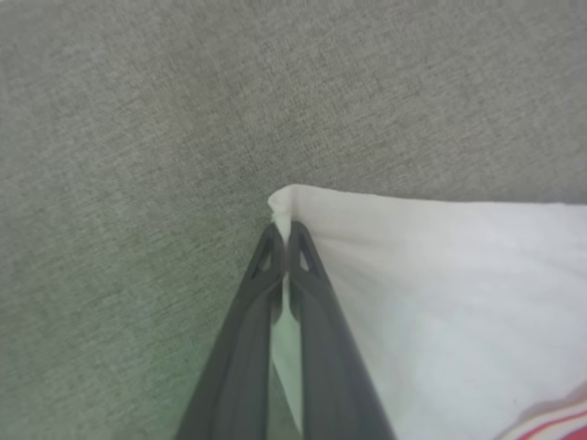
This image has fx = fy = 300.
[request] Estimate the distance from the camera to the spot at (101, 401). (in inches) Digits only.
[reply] 3.9
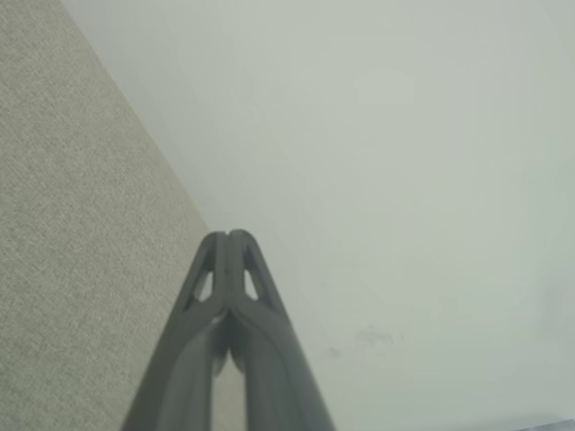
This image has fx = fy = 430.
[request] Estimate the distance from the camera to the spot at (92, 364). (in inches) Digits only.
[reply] 8.6
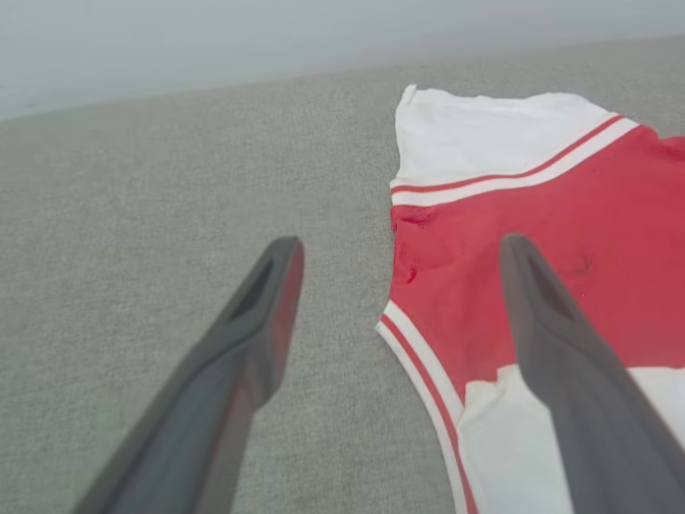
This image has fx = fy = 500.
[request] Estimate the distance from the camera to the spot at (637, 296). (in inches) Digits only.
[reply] 8.9
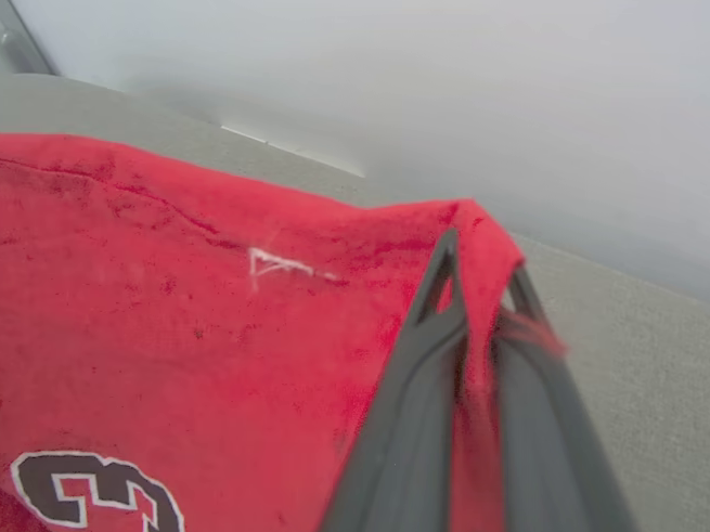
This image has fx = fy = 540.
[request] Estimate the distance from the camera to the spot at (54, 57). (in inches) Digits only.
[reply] 42.0
